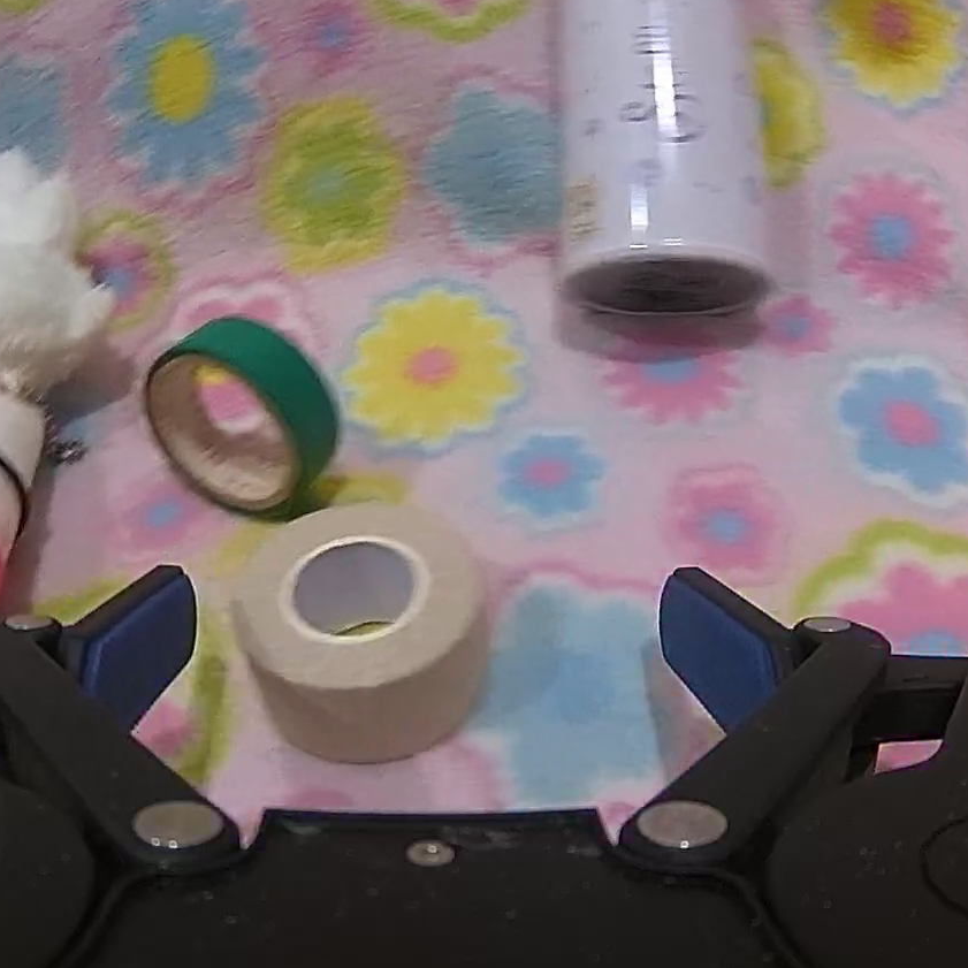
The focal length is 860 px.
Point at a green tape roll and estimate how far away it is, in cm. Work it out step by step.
Pixel: (242, 434)
Edge pixels: (157, 357), (324, 472)
Span in pixels = √((324 − 157)² + (472 − 357)²) = 203 px
Real span ≈ 4.8 cm
Distance = focal length × real span ÷ span in pixels = 860 × 4.8 ÷ 203 = 20.3 cm
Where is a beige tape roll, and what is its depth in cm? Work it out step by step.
Pixel: (363, 646)
Edge pixels: (247, 656), (486, 611)
Span in pixels = √((486 − 247)² + (656 − 611)²) = 243 px
Real span ≈ 4.1 cm
Distance = focal length × real span ÷ span in pixels = 860 × 4.1 ÷ 243 = 14.5 cm
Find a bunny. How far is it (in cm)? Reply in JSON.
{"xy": [5, 284], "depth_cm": 21.8}
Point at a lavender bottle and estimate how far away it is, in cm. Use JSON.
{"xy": [649, 69], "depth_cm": 22.8}
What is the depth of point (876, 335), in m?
0.226
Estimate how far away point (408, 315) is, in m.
0.264
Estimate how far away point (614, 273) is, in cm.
23.0
